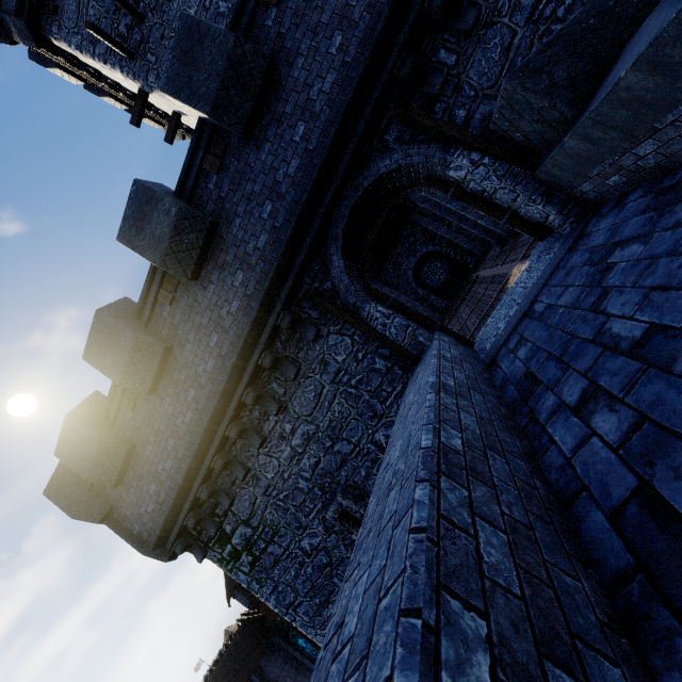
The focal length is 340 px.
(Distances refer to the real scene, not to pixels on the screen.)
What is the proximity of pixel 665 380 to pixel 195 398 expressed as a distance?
8.00 meters

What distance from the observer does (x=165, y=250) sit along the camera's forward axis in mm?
6906

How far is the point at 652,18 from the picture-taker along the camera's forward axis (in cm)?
290

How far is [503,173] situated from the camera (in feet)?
18.7

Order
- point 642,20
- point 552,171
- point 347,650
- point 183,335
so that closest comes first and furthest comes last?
1. point 347,650
2. point 642,20
3. point 552,171
4. point 183,335

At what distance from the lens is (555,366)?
3.53 metres

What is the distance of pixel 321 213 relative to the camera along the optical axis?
6461 mm

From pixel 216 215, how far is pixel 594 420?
23.1ft

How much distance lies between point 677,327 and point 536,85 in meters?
3.39

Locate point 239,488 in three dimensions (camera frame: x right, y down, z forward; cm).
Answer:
(-257, 372, 860)

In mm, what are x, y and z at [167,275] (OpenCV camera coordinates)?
(-3819, -1445, 7520)

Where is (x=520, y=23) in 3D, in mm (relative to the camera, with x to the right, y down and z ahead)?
(2890, -5102, 5488)

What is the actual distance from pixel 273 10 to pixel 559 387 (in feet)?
25.1

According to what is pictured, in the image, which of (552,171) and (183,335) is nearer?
(552,171)

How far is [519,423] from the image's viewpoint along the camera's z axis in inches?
142

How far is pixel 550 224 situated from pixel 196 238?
6714 mm

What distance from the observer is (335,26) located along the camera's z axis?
5.81 meters

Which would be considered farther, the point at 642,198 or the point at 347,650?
the point at 642,198

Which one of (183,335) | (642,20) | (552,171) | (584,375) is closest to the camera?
(584,375)

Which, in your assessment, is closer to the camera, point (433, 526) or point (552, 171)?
point (433, 526)

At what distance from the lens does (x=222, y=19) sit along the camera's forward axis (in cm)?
1137

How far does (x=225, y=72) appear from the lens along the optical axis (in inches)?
235

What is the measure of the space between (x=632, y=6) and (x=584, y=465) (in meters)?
4.84
